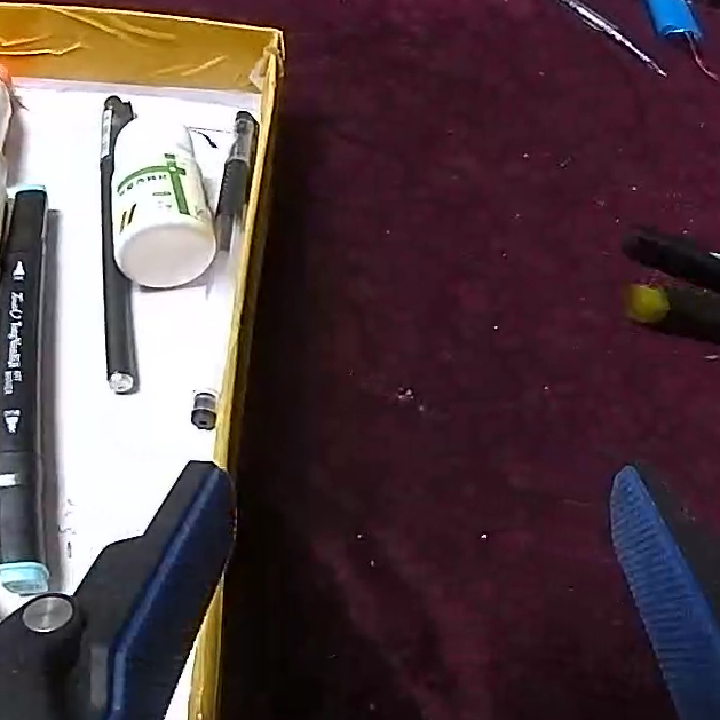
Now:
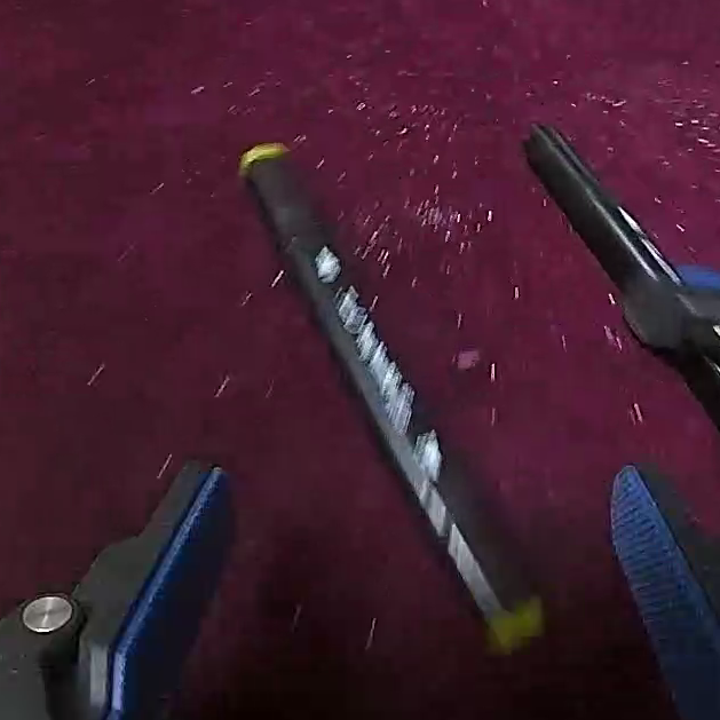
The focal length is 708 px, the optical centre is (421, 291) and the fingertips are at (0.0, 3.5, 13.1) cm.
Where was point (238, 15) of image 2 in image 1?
[540, 107]
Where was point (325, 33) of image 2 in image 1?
[602, 132]
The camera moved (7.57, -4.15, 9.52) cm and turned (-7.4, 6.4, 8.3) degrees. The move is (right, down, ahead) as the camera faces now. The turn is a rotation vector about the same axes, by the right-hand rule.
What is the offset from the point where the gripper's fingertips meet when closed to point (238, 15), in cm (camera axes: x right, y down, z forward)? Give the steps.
Match in image 1: (540, 107)
Lens distortion: too large to triangulate
Depth ≈ 25.4 cm
Right of the camera ≈ -7.1 cm
Down from the camera ≈ -10.7 cm
Offset = (right, down, depth) - fingertips = (-7.1, -10.7, 25.4) - (0.0, 3.5, 13.1) = (-7.1, -14.2, 12.3) cm
Is that point where the fingertips would close? no
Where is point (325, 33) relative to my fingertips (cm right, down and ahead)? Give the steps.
Match in image 1: (602, 132)
Lens distortion: too large to triangulate
Depth ≈ 25.7 cm
Right of the camera ≈ -3.7 cm
Down from the camera ≈ -9.9 cm
Offset = (right, down, depth) - fingertips = (-3.7, -9.9, 25.7) - (0.0, 3.5, 13.1) = (-3.7, -13.4, 12.6) cm
Is that point where the fingertips would close? no
